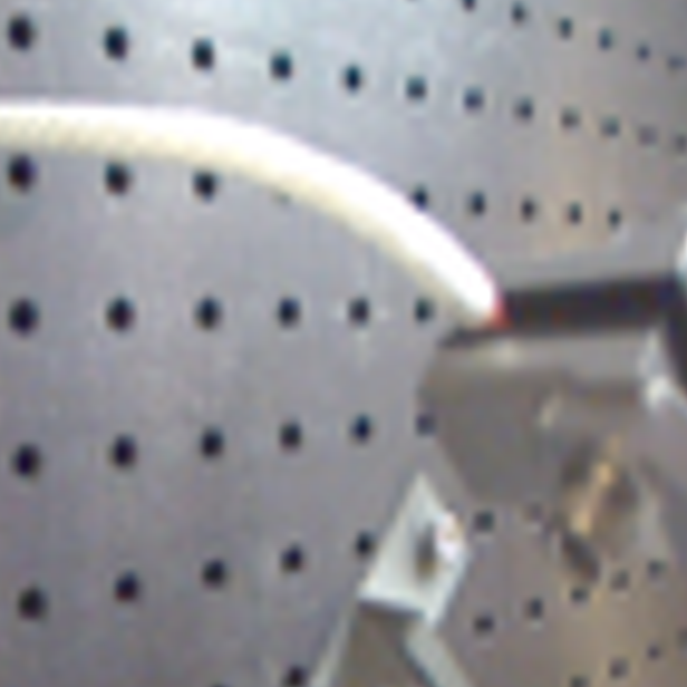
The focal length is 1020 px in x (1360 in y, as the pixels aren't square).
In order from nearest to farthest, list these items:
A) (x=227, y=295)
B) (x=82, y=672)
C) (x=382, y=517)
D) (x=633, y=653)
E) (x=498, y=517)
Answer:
(x=82, y=672) < (x=227, y=295) < (x=382, y=517) < (x=498, y=517) < (x=633, y=653)

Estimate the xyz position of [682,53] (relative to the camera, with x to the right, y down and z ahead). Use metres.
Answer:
(0.140, -0.090, 0.399)

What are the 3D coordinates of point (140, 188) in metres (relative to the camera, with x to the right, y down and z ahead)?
(-0.049, -0.028, 0.242)

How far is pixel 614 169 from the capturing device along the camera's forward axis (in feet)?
1.201

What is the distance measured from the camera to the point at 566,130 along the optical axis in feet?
1.139

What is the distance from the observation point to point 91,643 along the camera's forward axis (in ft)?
0.762

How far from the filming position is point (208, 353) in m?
0.254

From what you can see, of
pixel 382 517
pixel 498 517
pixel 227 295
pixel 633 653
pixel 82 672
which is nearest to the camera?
pixel 82 672

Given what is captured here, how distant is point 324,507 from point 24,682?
92 millimetres

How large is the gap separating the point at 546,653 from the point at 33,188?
21.0 centimetres

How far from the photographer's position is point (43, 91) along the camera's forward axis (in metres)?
0.226

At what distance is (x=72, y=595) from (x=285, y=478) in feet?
0.212

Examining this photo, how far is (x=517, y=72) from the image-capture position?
33.1cm

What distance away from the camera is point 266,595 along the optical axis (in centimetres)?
26.4

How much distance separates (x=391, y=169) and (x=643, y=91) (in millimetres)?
138

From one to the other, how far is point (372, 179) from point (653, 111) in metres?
0.151

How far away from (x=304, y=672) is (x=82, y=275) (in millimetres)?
103

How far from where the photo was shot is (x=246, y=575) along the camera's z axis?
10.27 inches

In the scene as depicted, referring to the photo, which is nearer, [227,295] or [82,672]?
[82,672]

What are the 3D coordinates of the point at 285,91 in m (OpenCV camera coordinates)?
(-0.015, -0.051, 0.270)

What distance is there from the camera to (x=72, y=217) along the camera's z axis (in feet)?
0.757

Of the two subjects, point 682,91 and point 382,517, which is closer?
point 382,517

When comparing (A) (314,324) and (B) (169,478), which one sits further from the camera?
(A) (314,324)
